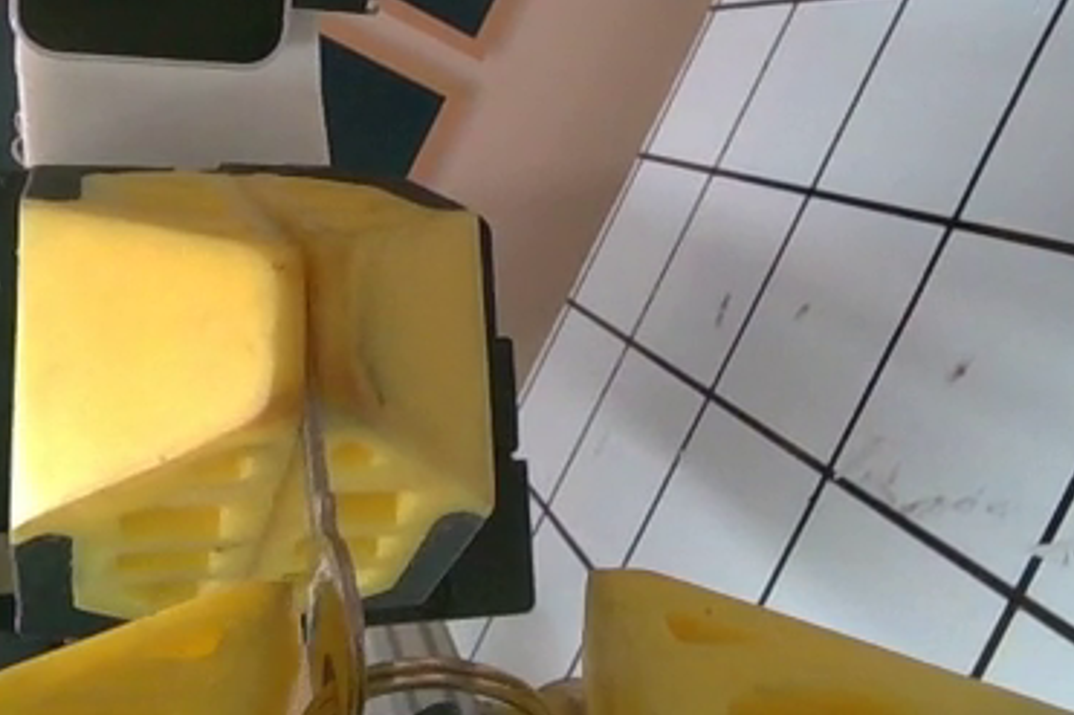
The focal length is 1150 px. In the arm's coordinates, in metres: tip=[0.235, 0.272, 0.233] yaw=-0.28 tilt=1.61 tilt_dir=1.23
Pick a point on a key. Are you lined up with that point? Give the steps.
Key: pixel (325, 519)
Going straight down, the gripper lands at: (521, 670)
Offset right in the image ≈ -0.002 m
Offset up in the image ≈ 0.012 m
Image right, in the arm's axes = (cos(yaw), sin(yaw)) = (cos(-0.28), sin(-0.28)) = (0.961, -0.276)
Image up, in the arm's axes = (-sin(yaw), cos(yaw)) = (0.276, 0.961)
Move = offset right × image right + offset up × image up = -0.002 × (0.961, -0.276) + 0.012 × (0.276, 0.961) = (0.001, 0.012) m
Target = tip + move = (0.235, 0.272) + (0.001, 0.012) = (0.236, 0.284) m
Length of the move = √(0.001² + 0.012²) = 0.012 m
Lined up (within 0.02 m)? 0.012 < 0.02, so yes
